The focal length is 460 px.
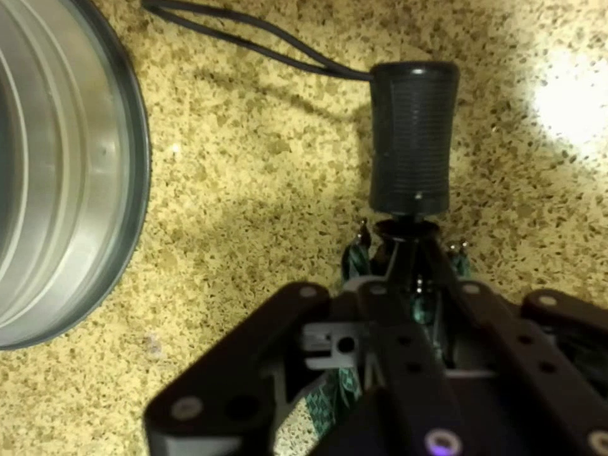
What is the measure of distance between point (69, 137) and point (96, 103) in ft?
0.089

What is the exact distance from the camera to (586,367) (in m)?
0.110

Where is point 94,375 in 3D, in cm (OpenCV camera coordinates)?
(-13.8, 9.8, 31.7)

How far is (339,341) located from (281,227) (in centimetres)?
15.9

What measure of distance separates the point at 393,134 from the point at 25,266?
8.05 inches

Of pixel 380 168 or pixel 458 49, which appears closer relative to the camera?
pixel 380 168

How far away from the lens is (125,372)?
310 mm

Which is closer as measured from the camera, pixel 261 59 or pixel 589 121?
pixel 589 121

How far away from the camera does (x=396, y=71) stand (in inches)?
5.97

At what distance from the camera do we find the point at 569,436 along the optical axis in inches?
2.73

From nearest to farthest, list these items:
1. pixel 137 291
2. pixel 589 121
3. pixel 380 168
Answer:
pixel 380 168 → pixel 589 121 → pixel 137 291

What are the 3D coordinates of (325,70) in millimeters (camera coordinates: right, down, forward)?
(12, -85, 251)

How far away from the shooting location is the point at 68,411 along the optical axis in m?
0.326

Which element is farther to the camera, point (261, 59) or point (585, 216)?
point (261, 59)

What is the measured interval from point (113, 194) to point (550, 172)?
23.8 cm

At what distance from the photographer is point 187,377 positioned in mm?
95

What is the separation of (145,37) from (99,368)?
0.698 feet

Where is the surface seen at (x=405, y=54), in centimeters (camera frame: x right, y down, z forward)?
(5.3, -9.1, 24.0)

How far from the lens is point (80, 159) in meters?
0.256

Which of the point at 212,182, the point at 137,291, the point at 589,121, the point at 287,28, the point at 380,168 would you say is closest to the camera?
the point at 380,168

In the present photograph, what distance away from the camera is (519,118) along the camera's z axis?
0.229m

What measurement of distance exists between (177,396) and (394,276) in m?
0.078

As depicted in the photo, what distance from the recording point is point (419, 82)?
150 millimetres
